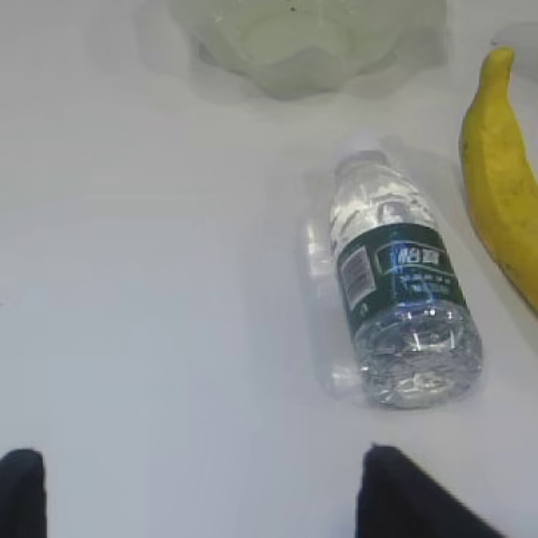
- How much approach distance remains between the fingertips and the bottle at <417, 344>? Round it.
- Something like 22 cm.
- aligned with the bottle at <417, 344> within 5 cm? Write 1 for yes and 0 for no.
- 0
